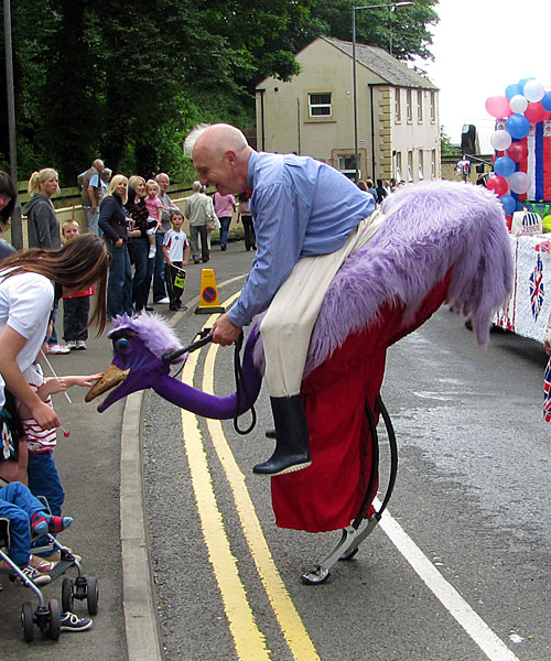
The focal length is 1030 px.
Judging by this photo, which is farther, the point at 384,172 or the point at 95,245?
the point at 384,172

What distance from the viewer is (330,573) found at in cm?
518

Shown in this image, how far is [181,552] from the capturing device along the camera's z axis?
18.1 ft

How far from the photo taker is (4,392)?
4711 mm

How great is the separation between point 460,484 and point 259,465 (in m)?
2.22

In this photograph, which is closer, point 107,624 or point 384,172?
point 107,624

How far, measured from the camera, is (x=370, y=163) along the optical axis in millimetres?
57656

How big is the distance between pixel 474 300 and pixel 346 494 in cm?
111

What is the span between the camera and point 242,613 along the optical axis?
4738 millimetres

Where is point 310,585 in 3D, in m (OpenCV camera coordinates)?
(0.17, 1.26, 5.05)

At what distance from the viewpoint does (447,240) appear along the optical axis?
15.4 feet

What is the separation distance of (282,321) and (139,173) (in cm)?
2753

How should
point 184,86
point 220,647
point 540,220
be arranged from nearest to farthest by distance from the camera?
point 220,647 → point 540,220 → point 184,86

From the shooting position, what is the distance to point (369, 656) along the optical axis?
14.0ft

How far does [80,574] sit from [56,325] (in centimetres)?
926

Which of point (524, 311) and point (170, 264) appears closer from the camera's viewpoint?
point (524, 311)

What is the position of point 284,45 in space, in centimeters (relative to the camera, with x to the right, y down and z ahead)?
(53, -1605, 5784)

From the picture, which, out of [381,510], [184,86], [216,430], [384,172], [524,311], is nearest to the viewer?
[381,510]

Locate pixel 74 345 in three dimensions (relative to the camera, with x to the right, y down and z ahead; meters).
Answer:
(-2.31, 0.17, 11.79)

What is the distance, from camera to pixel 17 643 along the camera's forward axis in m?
4.30

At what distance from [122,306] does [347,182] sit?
865cm

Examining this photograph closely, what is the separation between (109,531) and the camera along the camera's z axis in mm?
5766

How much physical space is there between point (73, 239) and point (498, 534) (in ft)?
9.23
